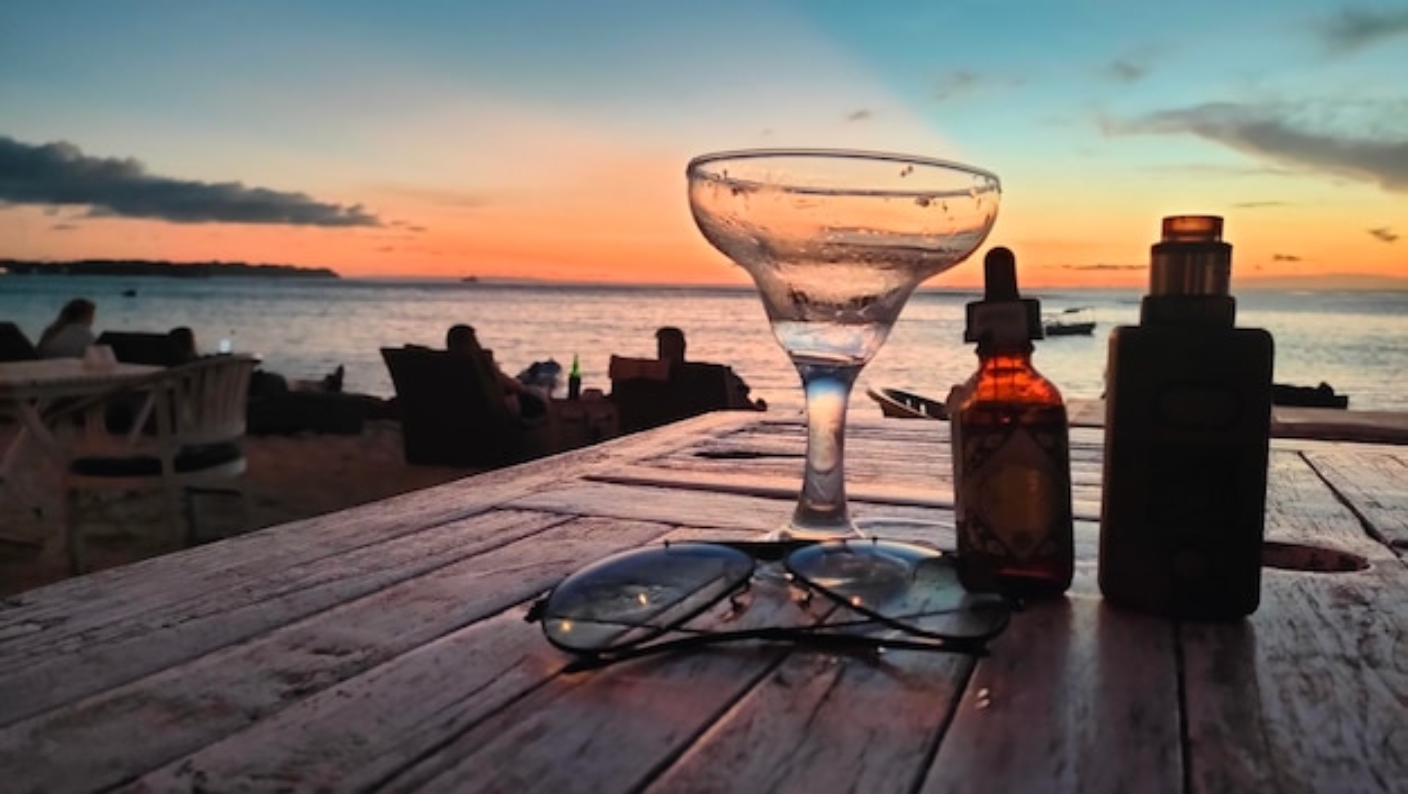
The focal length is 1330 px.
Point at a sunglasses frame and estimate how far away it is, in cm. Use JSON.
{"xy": [777, 633], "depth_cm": 35.1}
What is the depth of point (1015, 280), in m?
0.405
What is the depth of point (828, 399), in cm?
42.9
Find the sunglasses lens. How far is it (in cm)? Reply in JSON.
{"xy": [900, 585], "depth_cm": 37.6}
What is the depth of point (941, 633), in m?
0.350
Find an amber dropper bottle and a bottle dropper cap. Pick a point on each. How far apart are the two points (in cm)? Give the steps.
Amber dropper bottle: pixel (1008, 450), depth ≈ 39.6 cm
Bottle dropper cap: pixel (1002, 304), depth ≈ 40.0 cm
Difference across the image ≈ 4.4 cm
Depth difference = 40.0 − 39.6 = 0.4 cm
Total distance = √(difference across the image² + depth difference²) = √(4.4² + 0.4²) = 4.4 cm
